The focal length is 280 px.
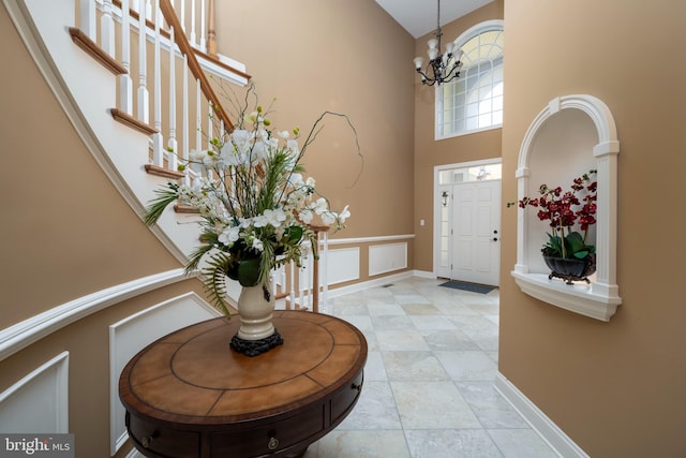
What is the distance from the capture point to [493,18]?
4.69 meters

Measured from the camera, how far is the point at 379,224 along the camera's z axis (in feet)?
16.3

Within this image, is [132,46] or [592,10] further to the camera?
[132,46]

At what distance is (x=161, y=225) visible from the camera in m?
1.35

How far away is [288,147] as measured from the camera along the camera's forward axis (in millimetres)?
1003

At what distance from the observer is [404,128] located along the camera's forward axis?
18.0 ft

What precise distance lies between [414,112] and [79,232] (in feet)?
19.1

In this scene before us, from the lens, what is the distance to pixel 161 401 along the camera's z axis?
2.43 ft

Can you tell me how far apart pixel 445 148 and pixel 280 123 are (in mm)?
3308

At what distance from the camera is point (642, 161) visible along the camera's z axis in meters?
1.10

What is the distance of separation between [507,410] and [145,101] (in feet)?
8.99

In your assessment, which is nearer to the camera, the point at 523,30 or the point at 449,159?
the point at 523,30

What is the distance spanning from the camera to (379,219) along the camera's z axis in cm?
496

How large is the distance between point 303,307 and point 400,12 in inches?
211

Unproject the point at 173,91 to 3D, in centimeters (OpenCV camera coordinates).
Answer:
(-91, -73, 149)

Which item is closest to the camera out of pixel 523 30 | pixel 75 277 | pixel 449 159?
pixel 75 277

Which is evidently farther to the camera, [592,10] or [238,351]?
[592,10]

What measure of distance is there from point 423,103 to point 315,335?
18.3 feet

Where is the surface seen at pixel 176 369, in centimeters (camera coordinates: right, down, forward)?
(-54, 45, 90)

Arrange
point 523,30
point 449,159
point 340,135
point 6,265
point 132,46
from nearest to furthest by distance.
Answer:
point 6,265
point 523,30
point 132,46
point 340,135
point 449,159

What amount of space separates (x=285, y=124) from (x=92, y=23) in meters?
2.55

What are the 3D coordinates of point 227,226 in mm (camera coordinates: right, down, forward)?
(-377, -7, 910)

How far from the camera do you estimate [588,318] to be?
134cm
